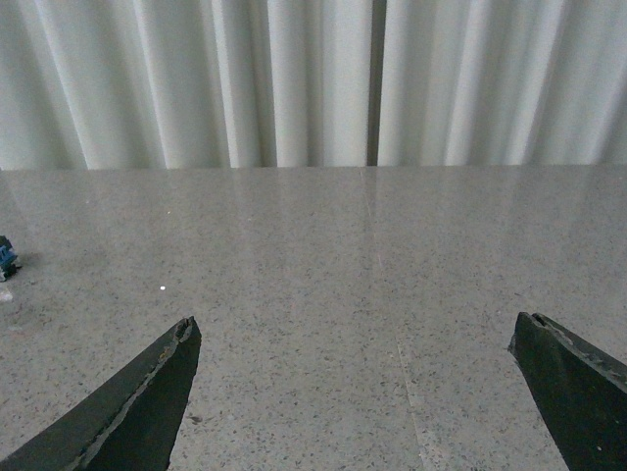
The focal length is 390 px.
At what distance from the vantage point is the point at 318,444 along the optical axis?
0.243 m

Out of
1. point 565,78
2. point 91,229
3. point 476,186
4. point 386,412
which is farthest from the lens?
point 565,78

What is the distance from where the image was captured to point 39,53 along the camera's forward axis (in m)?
0.637

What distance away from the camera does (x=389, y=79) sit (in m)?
0.630

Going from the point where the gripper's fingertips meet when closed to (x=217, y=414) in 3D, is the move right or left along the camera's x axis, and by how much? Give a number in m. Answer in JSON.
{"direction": "left", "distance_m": 0.073}

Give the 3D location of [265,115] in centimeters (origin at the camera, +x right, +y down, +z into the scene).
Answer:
(-8.6, -21.9, 68.4)

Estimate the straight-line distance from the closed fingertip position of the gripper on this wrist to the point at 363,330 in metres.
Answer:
0.239

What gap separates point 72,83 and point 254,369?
0.598m

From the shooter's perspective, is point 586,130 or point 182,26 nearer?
point 182,26

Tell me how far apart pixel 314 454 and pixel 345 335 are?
106 millimetres

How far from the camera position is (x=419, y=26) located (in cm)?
59.9

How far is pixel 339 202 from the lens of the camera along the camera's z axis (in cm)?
55.5

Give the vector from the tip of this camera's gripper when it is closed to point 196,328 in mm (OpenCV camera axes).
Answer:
(-38, 0, 0)

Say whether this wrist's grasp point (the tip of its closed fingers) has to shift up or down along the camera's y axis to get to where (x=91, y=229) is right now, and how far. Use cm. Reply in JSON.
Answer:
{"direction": "up", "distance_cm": 3.7}

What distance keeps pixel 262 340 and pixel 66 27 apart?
597 millimetres

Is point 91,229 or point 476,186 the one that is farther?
point 476,186

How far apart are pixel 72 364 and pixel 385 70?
57.8 centimetres

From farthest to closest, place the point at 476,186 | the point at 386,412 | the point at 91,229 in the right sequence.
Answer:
the point at 476,186
the point at 91,229
the point at 386,412

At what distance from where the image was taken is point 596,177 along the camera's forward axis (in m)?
0.634

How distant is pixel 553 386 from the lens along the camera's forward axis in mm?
86

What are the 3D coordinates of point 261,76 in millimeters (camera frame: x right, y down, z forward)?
(-88, -275, 651)

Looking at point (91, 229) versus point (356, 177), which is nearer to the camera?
point (91, 229)

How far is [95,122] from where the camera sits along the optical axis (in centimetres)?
67.0

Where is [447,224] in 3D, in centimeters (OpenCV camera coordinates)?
(16.9, -2.0, 49.4)

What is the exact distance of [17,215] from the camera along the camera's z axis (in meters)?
0.532

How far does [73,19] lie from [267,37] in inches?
11.69

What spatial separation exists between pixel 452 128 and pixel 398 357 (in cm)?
49.8
